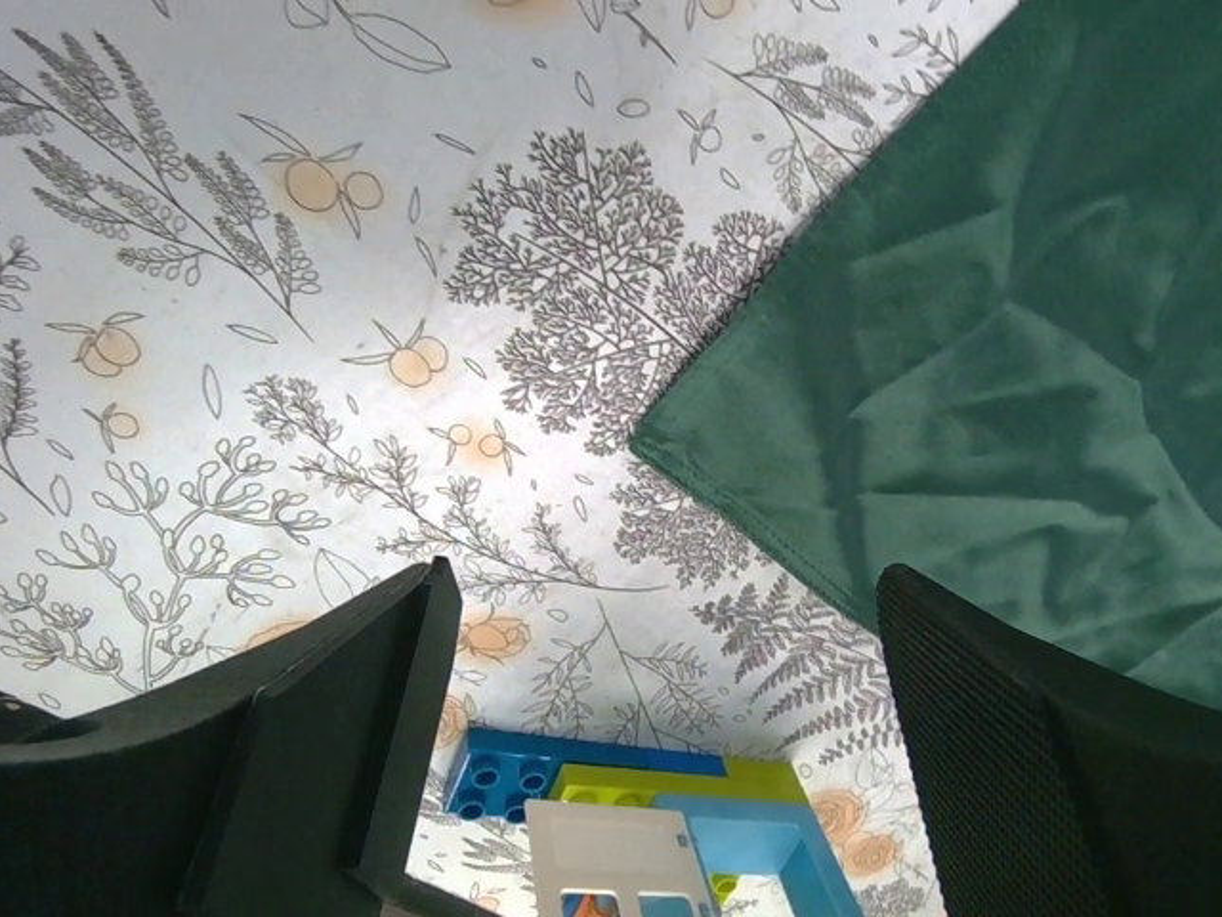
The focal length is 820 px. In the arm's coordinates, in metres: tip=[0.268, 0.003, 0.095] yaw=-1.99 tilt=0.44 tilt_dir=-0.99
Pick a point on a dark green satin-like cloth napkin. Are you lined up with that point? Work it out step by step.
Dark green satin-like cloth napkin: at (1083, 383)
Going straight down, the gripper lands at: (586, 387)
Gap right in the image: about 0.159 m
Gap up in the image: about -0.013 m
Image right, in the arm's axes = (cos(yaw), sin(yaw)) = (cos(-1.99), sin(-1.99)) = (-0.407, -0.913)
Image up, in the arm's axes = (-sin(yaw), cos(yaw)) = (0.913, -0.407)
Move = gap right * image right + gap up * image up = 0.159 * (-0.407, -0.913) + (-0.013) * (0.913, -0.407) = (-0.077, -0.140) m
Target = tip + move = (0.268, 0.003) + (-0.077, -0.140) = (0.191, -0.137) m
Length of the move = sqrt((-0.077)^2 + (-0.140)^2) = 0.160 m
Lined up (within 0.02 m)? 0.160 >= 0.02, so no
